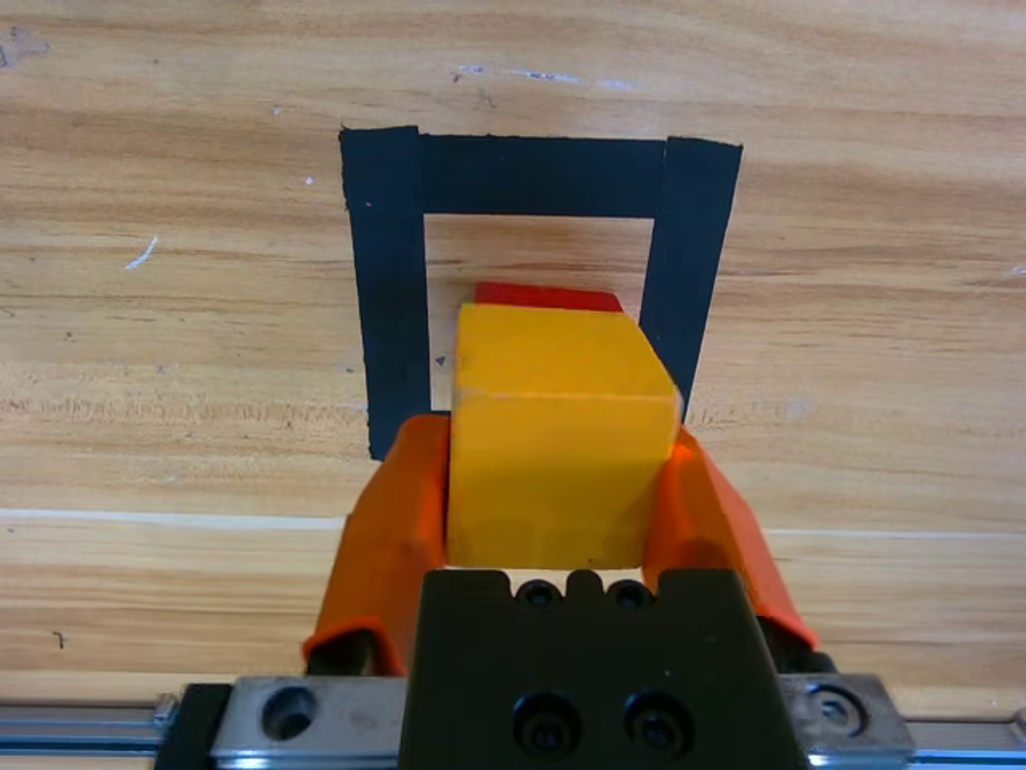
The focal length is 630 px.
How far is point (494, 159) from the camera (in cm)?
16.1
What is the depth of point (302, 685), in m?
0.079
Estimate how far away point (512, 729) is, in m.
0.064
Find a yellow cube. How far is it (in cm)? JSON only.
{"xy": [565, 400], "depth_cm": 11.2}
